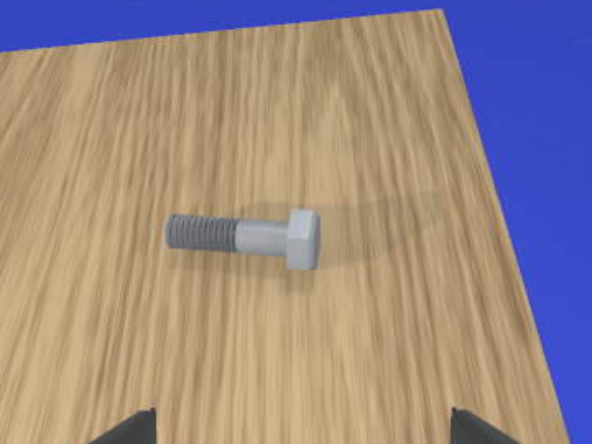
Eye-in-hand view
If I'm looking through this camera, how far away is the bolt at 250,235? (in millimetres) It's 222 mm away.
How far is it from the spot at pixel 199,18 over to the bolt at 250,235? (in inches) That's roughly 7.7 in.
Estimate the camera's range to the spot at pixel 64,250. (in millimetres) I'd estimate 252 mm.
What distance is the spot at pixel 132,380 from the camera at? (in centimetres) 21.0 cm.
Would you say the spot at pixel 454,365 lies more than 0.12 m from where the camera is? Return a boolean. True
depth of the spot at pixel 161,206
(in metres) Around 0.261 m.
